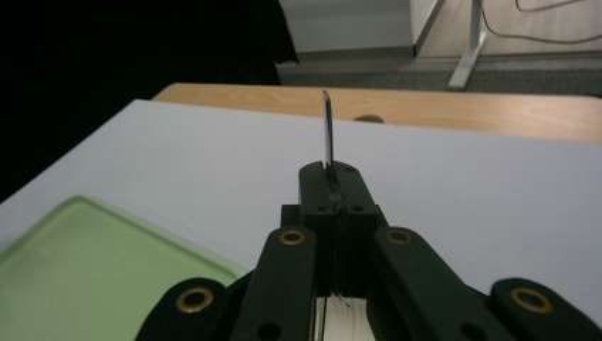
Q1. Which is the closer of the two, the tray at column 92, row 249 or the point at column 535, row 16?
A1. The tray at column 92, row 249

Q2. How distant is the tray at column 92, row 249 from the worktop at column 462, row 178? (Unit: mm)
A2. 430 mm

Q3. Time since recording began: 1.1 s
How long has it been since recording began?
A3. It has been 1.1 s since recording began.

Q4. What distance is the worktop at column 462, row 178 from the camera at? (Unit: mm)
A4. 293 mm

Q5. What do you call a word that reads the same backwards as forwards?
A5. A palindrome

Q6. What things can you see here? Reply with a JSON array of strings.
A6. ["black gripper", "thin metal object", "green tray", "table with a white surface", "metal leg", "cable", "floor"]

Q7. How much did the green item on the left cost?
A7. I can't tell its price from a photo.

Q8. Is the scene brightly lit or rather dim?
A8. It's rather dim, with the upper left almost completely black.

